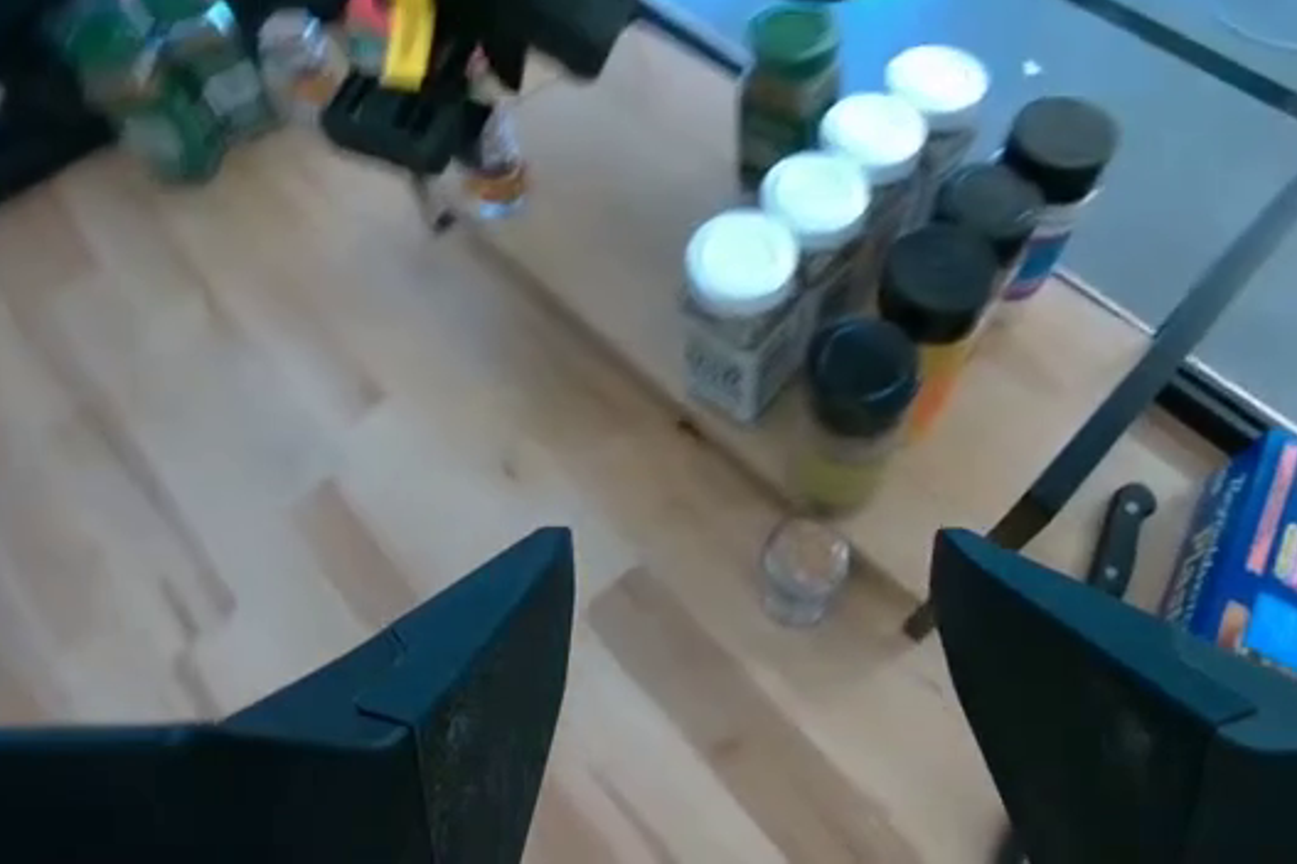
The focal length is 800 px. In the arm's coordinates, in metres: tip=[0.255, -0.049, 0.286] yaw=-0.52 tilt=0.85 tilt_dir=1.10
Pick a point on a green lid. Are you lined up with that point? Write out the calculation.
Green lid: pixel (791, 40)
Where the gripper would land if it went straight down: (745, 764)
Offset right in the picture ≈ 0.033 m
Offset up in the picture ≈ 0.309 m
Picture right, in the arm's axes = (cos(yaw), sin(yaw)) = (cos(-0.52), sin(-0.52)) = (0.868, -0.497)
Picture up, in the arm's axes = (-sin(yaw), cos(yaw)) = (0.497, 0.868)
Move = offset right * picture right + offset up * picture up = 0.033 * (0.868, -0.497) + 0.309 * (0.497, 0.868) = (0.182, 0.252) m
Goal = tip + move = (0.255, -0.049) + (0.182, 0.252) = (0.437, 0.203) m
Distance to move = sqrt(0.182^2 + 0.252^2) = 0.311 m
Lined up (within 0.02 m)? 0.311 >= 0.02, so no
